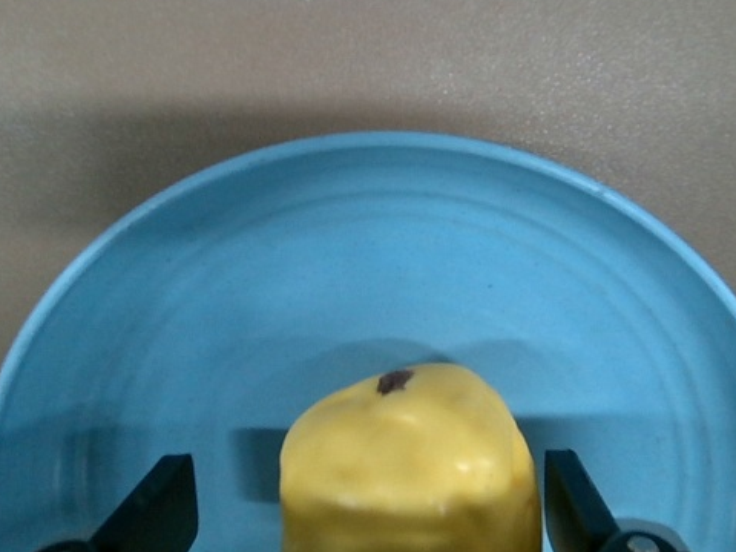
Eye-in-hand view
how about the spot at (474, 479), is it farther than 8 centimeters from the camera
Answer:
Yep
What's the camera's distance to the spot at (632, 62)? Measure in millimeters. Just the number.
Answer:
134
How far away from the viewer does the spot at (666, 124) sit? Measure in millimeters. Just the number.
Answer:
137
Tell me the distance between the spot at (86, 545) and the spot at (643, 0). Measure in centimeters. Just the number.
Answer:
16.4
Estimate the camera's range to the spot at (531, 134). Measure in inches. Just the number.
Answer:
5.5
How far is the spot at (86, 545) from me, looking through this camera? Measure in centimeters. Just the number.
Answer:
11.6
